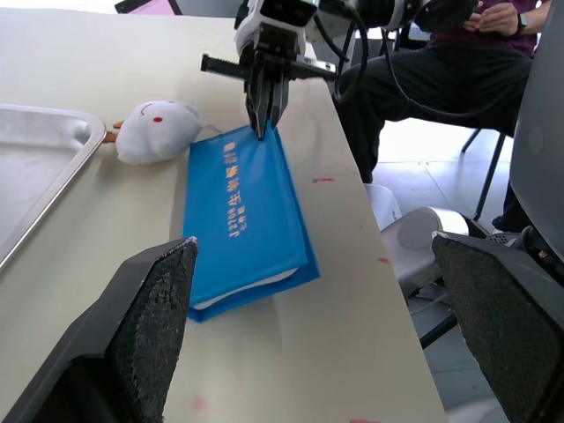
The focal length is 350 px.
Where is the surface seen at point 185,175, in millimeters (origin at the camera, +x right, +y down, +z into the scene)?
(-87, -32, 313)

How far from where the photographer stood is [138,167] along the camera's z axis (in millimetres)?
319

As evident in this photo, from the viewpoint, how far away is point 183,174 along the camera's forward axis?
0.315 metres

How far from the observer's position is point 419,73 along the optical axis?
1.041 meters

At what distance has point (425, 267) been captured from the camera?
1.382ft

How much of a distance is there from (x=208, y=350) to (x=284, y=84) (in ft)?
0.712

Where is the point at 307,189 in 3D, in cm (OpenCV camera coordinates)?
(2.2, -1.9, 30.6)

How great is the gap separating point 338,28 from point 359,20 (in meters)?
0.022

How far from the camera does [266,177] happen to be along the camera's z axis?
240 millimetres

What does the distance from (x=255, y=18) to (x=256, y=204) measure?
161 millimetres

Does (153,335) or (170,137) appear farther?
(170,137)

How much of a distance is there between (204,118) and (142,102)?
0.084 metres

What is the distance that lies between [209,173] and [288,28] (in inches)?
5.39

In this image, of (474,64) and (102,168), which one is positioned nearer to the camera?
(102,168)

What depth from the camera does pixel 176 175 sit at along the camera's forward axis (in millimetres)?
313

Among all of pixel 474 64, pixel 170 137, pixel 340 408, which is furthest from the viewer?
pixel 474 64

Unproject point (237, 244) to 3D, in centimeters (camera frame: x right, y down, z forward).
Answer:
(-2.6, 2.0, 20.6)

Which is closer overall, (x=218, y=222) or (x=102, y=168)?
(x=218, y=222)

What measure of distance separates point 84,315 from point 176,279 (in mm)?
25

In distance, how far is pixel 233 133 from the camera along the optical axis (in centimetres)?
29.7

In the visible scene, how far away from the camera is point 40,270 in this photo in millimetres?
237

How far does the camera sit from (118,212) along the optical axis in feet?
0.914

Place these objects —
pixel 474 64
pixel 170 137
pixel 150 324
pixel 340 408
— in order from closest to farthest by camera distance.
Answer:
1. pixel 150 324
2. pixel 340 408
3. pixel 170 137
4. pixel 474 64
